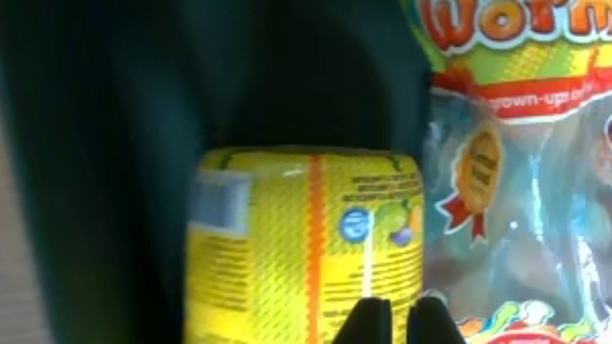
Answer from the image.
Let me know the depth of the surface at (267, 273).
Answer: 5.5in
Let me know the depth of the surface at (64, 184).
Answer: 5.5in
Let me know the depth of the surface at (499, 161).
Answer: 6.1in
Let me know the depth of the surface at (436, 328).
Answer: 3.2in
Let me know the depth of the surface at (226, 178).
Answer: 5.7in
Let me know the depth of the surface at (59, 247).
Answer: 5.2in
